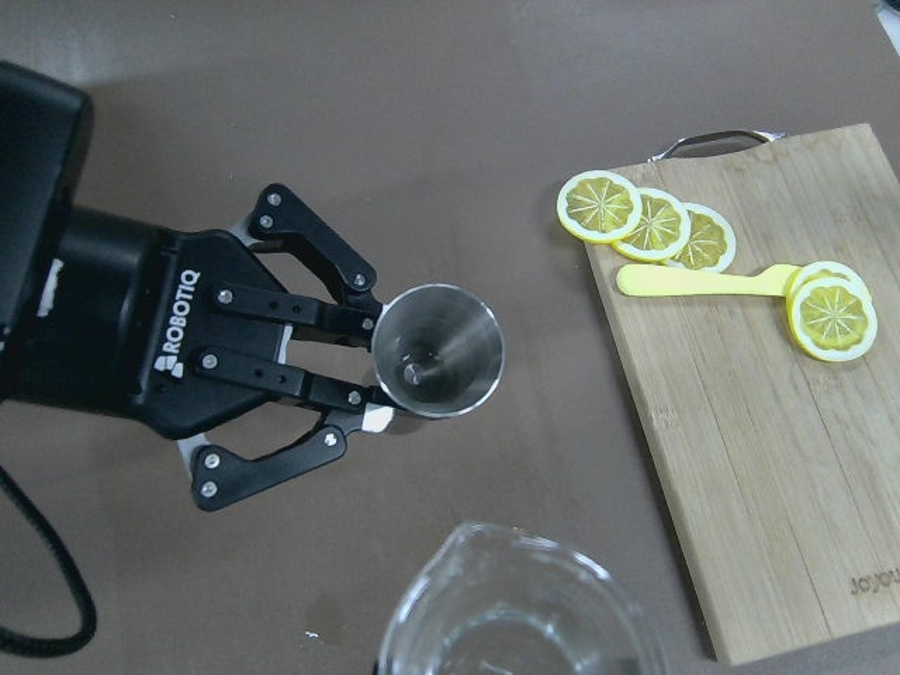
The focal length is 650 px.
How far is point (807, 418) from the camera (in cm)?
41.1
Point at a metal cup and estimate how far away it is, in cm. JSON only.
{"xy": [439, 350], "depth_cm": 27.5}
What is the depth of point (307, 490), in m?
0.403
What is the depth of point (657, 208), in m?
0.451
